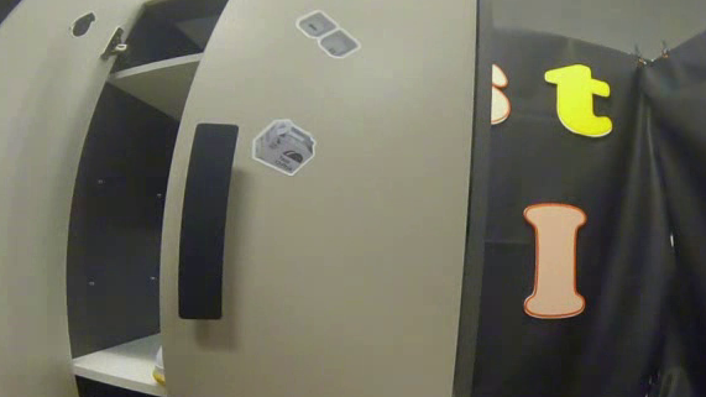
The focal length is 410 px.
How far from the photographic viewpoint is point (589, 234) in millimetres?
838

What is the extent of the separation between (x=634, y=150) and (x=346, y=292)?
0.985 meters

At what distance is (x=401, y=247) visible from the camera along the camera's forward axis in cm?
30.6

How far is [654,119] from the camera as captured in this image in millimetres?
857

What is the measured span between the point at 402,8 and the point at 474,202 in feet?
0.790

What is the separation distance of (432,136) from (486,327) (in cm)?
67.7

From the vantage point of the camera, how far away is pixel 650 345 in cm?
70.3

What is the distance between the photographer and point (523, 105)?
0.961 m

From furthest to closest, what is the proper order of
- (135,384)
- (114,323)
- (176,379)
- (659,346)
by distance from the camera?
(659,346)
(114,323)
(135,384)
(176,379)

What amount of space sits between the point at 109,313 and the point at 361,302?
1.468 ft

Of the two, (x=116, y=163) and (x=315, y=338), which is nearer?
(x=315, y=338)

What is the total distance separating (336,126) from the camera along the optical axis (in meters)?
0.325

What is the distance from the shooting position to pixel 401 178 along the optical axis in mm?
319

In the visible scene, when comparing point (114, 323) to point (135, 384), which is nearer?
point (135, 384)

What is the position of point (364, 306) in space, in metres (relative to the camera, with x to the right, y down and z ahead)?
(0.008, 0.094, 0.294)

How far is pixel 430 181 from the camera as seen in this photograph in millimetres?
320

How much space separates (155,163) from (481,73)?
0.541m

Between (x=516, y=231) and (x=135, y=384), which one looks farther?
(x=516, y=231)

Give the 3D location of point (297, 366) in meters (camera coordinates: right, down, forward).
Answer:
(-0.048, 0.145, 0.281)

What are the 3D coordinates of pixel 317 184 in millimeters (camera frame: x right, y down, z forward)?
(-28, -13, 313)

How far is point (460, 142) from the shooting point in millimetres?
331

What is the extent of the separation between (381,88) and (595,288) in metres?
0.801

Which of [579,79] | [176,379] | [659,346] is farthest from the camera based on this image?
[579,79]
